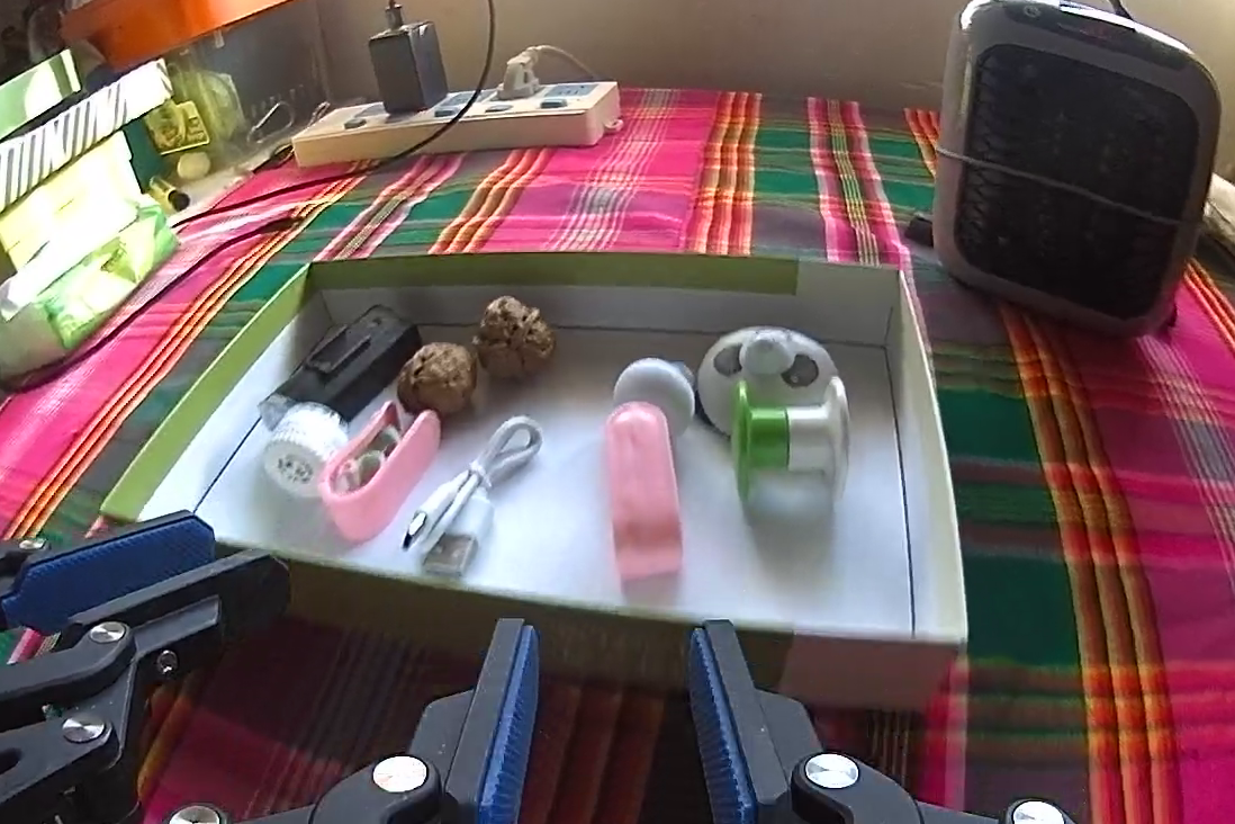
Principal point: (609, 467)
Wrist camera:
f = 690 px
1. How many cm is the small grey fan heater from the camera along each axis? The axes are x right, y down, z forward; give signed x, y, z.
(17.4, -12.1, 19.2)
